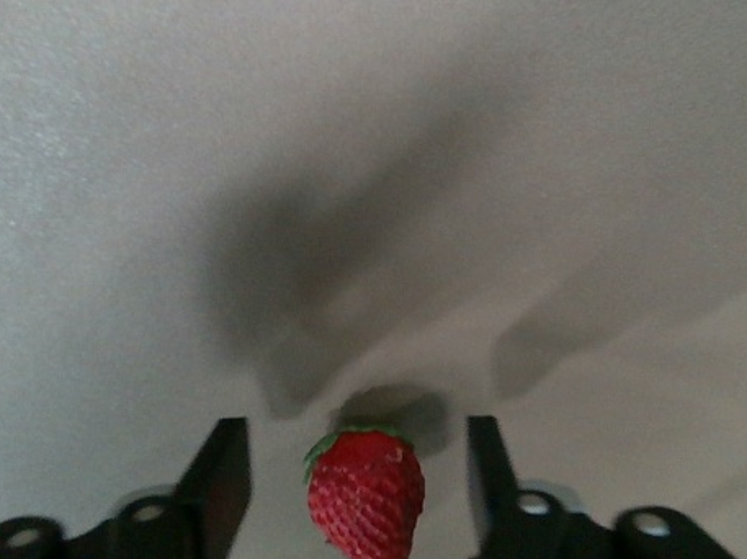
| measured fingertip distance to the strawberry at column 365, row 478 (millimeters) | 9 |
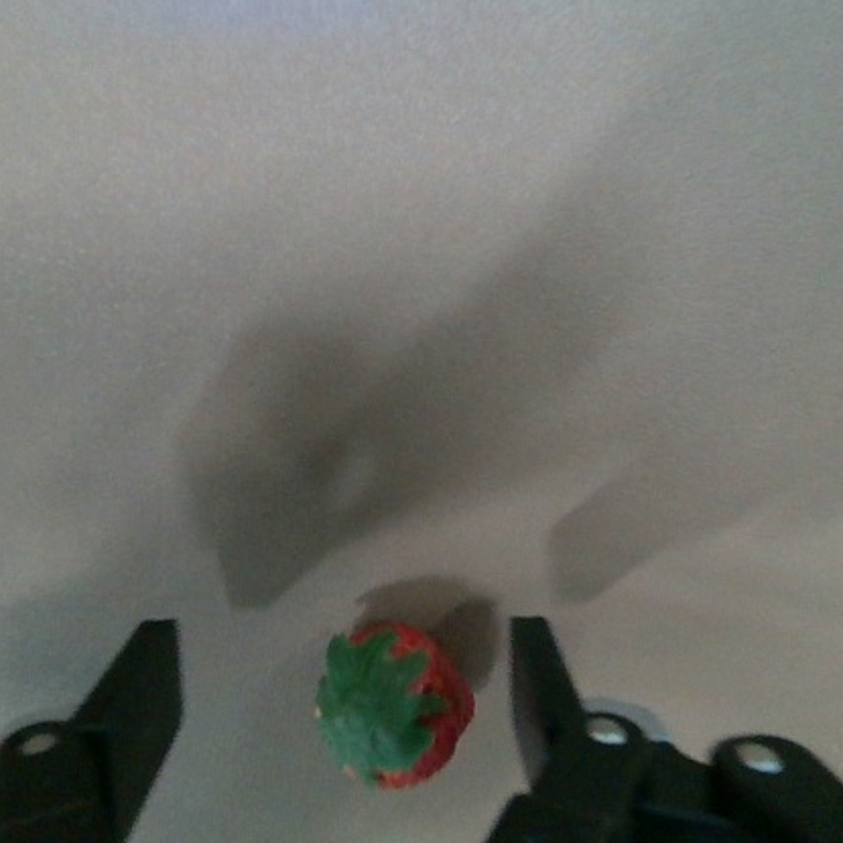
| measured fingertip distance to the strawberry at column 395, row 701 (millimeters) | 20 |
